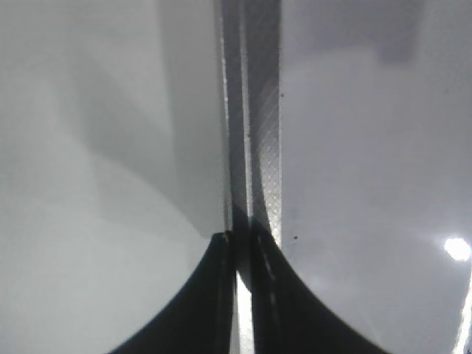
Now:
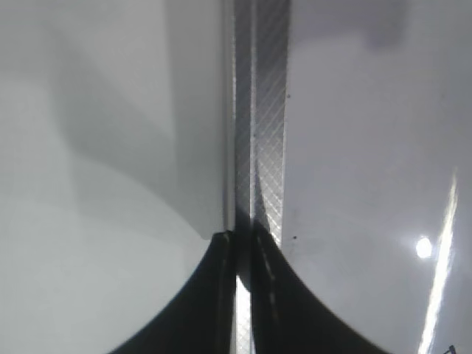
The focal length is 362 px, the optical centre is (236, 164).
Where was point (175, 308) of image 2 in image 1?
on the gripper
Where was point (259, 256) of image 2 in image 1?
on the gripper
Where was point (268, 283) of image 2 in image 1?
on the gripper
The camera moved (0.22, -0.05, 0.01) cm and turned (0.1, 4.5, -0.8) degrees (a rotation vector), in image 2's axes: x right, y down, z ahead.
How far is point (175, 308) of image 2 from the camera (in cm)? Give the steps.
Match in image 1: it moves with the camera, so can't triangulate
Estimated depth ~ 7.5 cm
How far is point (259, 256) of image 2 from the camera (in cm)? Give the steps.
Match in image 1: it moves with the camera, so can't triangulate
Estimated depth ~ 10.0 cm
